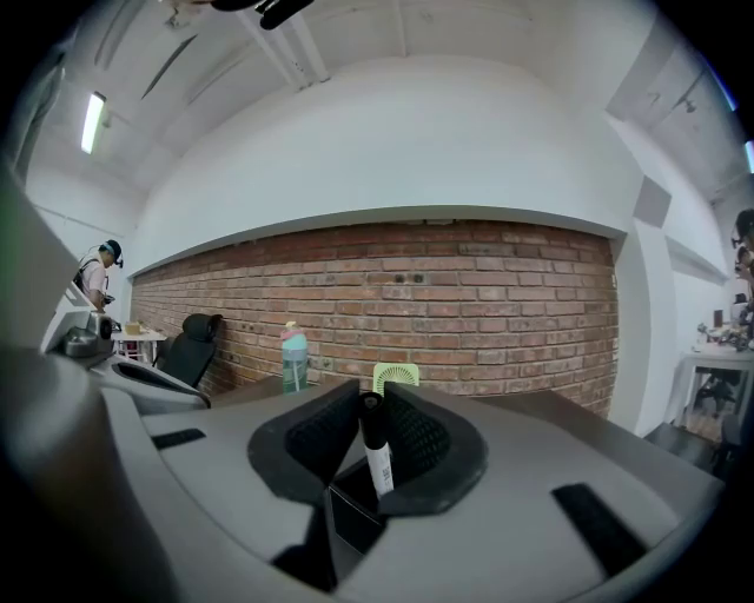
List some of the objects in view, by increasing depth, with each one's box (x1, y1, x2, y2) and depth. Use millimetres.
1. green plastic basket: [372, 363, 419, 396], 498 mm
2. teal water bottle: [280, 322, 307, 393], 502 mm

